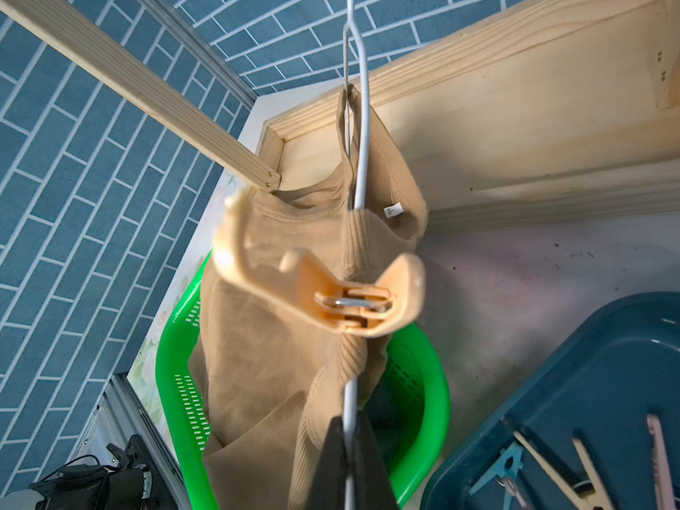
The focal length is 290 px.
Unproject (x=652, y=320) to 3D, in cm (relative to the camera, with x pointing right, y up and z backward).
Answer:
(22.1, -4.3, -19.8)

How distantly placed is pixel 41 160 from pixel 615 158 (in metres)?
0.851

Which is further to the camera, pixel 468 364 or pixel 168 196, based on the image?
pixel 168 196

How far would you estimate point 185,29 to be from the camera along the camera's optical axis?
64.5cm

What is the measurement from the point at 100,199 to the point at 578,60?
0.821 meters

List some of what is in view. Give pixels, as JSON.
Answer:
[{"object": "white hanger", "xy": [350, 393]}, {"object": "yellow clothespin", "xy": [328, 291]}]

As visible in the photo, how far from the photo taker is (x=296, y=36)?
55.6 cm

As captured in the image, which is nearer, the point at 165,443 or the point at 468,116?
the point at 468,116

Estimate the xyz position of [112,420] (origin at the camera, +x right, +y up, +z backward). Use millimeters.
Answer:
(-488, -332, -609)

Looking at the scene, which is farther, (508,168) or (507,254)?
(508,168)

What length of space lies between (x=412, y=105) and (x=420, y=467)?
42.5 cm

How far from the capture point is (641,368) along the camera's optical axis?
0.207 metres

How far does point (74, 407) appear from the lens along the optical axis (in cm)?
63.6

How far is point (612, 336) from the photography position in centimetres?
21.9

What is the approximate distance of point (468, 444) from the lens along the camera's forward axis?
203mm

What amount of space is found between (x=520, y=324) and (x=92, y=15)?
83.7cm

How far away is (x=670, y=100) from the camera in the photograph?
0.251 metres

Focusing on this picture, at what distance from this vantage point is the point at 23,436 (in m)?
0.581
